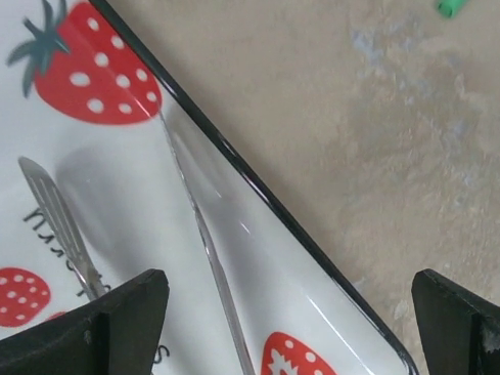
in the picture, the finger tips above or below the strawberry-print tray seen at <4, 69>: Below.
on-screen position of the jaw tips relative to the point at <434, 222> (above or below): Below.
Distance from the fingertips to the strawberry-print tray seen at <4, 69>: 20 centimetres.
